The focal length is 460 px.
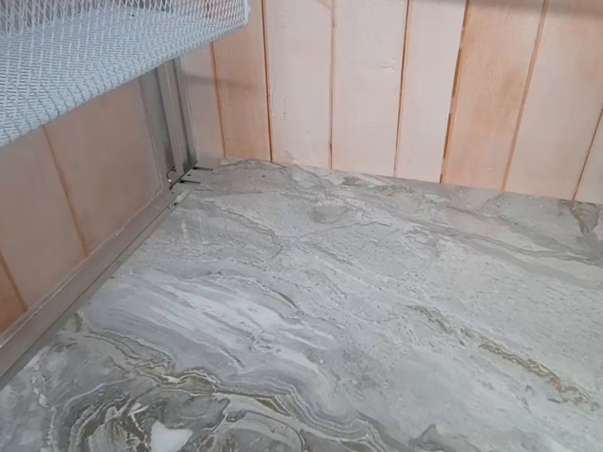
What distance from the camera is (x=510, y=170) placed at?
445 mm

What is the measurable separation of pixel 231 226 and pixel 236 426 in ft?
0.60

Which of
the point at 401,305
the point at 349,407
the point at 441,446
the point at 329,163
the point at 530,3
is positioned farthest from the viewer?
the point at 329,163

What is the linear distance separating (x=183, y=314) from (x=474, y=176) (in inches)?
12.22

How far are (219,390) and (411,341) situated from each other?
116 millimetres

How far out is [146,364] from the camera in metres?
0.28

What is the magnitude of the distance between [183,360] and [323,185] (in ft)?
0.71

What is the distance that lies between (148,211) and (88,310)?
11.6cm

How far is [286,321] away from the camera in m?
0.30

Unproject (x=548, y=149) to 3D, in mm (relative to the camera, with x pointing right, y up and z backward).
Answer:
(242, 69, -425)

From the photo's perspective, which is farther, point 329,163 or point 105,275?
point 329,163

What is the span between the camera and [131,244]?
0.38m

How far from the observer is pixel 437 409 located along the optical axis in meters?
0.24

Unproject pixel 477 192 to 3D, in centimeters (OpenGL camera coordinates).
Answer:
(16.8, 2.9, -42.0)

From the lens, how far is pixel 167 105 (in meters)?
0.46

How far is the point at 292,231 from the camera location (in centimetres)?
38.2

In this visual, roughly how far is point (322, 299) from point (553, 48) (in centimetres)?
29.4

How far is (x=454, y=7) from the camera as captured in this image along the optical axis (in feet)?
1.31

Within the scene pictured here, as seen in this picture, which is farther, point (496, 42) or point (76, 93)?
point (496, 42)

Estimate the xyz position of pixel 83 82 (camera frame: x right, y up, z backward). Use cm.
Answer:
(-10.5, 6.5, -25.0)

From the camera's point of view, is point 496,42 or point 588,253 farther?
point 496,42

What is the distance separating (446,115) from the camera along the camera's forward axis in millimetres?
443

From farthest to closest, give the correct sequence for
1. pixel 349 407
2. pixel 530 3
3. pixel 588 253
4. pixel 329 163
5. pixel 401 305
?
1. pixel 329 163
2. pixel 530 3
3. pixel 588 253
4. pixel 401 305
5. pixel 349 407
